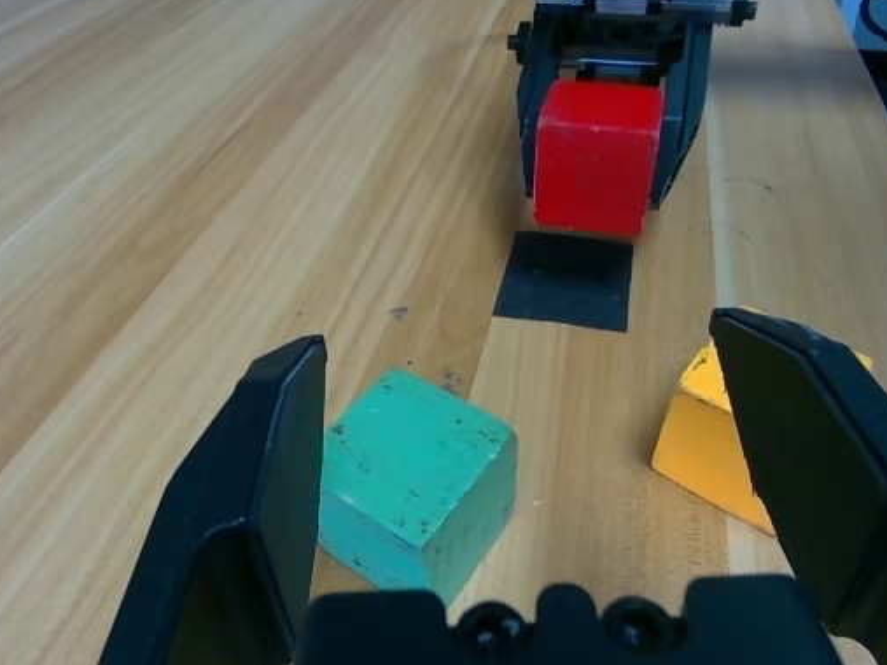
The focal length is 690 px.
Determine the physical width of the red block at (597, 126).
3.8 centimeters
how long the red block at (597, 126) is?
5.3 centimeters
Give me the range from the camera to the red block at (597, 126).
22.5 centimeters
